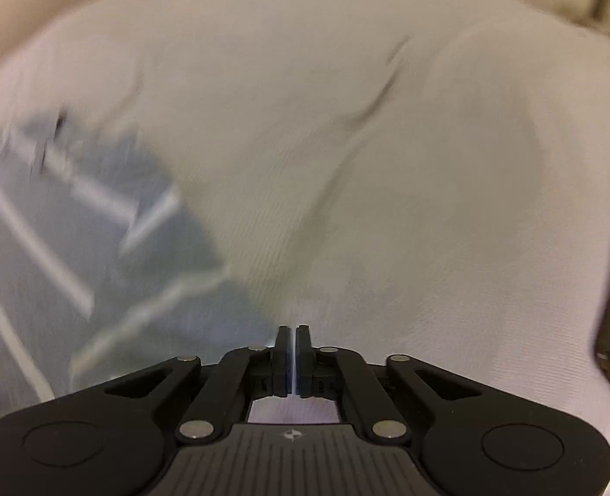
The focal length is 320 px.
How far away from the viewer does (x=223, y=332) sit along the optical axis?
19.2 centimetres

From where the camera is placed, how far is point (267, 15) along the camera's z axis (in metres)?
0.428

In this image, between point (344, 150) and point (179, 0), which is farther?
point (179, 0)

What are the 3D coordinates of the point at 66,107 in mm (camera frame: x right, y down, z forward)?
(-336, -204, 338)

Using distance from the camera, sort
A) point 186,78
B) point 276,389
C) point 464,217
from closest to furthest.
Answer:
point 276,389, point 464,217, point 186,78

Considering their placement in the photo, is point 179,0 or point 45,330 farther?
point 179,0

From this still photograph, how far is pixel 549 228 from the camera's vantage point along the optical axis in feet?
0.515

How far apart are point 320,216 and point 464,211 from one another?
0.314 feet

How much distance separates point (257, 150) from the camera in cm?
27.0

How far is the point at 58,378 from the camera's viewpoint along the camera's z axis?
6.81 inches

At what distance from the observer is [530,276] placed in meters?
0.151

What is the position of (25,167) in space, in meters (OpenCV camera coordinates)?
(-0.352, -0.106, 0.288)

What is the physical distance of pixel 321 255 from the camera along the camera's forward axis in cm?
20.4

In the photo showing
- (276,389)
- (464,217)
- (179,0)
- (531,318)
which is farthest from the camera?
(179,0)

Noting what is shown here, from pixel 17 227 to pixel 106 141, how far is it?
0.459 ft

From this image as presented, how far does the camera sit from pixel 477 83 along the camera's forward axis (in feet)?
0.808

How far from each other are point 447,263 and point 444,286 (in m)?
0.014

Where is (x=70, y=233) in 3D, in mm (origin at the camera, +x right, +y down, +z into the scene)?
(-211, -15, 239)

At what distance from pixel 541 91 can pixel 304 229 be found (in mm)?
255

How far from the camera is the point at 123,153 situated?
27.1 centimetres

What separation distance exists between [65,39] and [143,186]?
2.058ft

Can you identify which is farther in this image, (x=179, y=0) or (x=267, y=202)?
(x=179, y=0)

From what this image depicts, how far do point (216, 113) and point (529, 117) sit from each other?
29.3 centimetres
